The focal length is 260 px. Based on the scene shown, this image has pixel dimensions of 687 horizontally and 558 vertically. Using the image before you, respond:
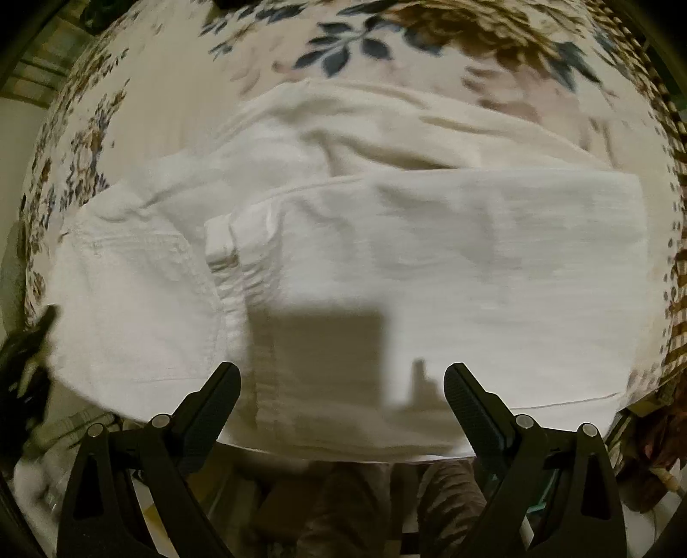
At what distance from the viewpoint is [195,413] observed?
6.8 cm

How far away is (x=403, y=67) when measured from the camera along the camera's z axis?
214mm

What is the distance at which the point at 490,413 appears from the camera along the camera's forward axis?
6.7 centimetres

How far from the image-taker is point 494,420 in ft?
0.211

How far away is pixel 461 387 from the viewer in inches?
3.41

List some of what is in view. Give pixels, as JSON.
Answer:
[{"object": "floral bedspread", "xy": [356, 47]}, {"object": "white pants", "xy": [386, 266]}]
